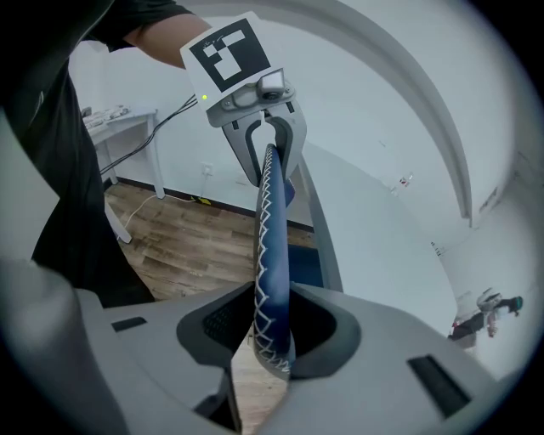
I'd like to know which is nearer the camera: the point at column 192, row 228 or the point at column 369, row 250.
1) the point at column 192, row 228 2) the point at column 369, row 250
2

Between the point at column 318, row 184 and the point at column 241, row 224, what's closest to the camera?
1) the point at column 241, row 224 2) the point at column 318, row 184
2

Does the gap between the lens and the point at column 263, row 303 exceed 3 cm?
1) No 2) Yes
2

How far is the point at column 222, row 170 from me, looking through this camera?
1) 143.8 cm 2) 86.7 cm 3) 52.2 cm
2

